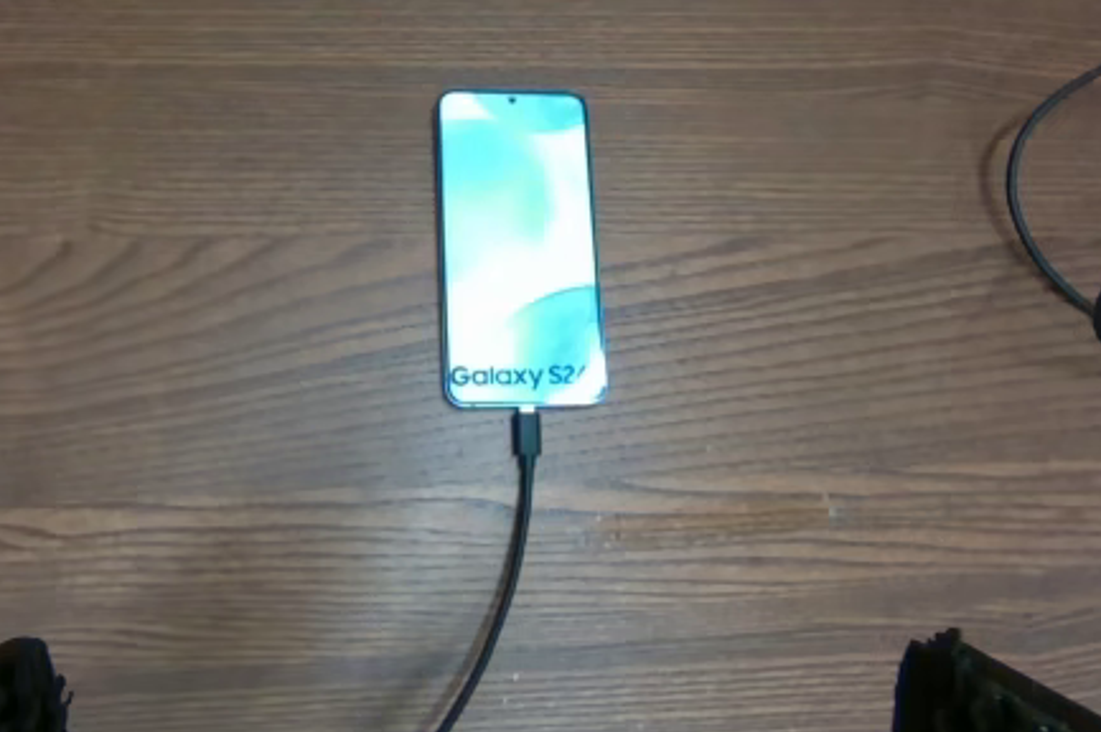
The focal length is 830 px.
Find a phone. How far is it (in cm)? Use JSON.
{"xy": [522, 313], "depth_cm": 38.8}
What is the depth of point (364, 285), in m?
0.390
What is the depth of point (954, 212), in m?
0.437
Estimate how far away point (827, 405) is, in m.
0.407
